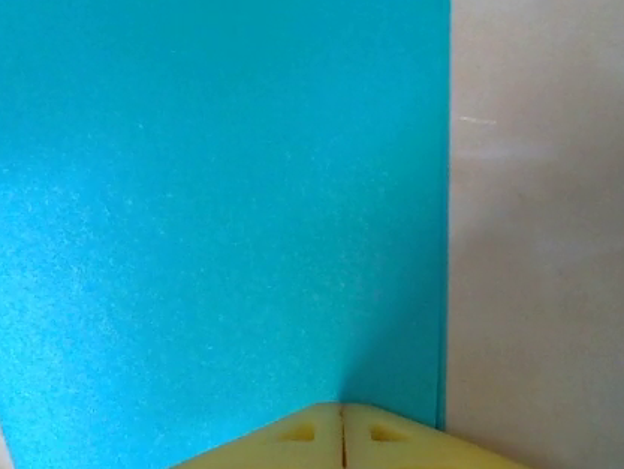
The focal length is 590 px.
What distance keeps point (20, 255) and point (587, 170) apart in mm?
130

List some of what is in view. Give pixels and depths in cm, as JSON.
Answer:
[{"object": "paper", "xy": [189, 146], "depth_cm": 9.7}]

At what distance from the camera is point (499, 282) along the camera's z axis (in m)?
0.07

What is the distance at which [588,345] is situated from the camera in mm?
65

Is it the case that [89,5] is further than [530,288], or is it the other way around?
[89,5]

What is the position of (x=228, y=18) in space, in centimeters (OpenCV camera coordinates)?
(-1.2, -3.1, 8.4)

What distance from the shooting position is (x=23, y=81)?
12.4cm

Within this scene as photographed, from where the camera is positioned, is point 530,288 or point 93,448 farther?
point 93,448

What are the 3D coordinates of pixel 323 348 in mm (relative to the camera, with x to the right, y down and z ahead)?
(2, 17, 92)

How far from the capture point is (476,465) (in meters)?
0.07

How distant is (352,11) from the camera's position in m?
0.07

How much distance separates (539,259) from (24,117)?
111 millimetres

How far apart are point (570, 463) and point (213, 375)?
64mm

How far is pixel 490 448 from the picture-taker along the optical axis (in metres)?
0.08

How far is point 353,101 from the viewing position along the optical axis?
0.07 meters

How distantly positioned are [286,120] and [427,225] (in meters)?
0.03

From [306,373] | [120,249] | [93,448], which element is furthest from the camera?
[93,448]

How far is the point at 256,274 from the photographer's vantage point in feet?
0.32
